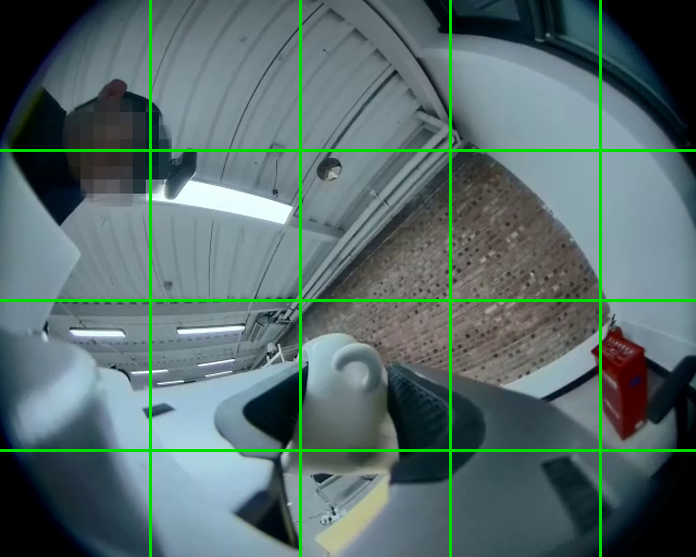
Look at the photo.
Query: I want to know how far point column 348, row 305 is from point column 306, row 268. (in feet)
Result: around 3.0 ft
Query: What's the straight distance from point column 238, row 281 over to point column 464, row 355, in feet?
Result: around 9.5 ft
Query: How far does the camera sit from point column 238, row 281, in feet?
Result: around 6.9 ft
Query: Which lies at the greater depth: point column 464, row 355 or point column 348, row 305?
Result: point column 348, row 305
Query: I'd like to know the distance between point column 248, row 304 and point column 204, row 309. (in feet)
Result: around 2.3 ft
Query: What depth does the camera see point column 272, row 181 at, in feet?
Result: around 4.1 ft
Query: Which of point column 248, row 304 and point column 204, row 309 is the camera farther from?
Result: point column 248, row 304
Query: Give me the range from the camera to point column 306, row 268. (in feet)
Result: around 8.5 ft
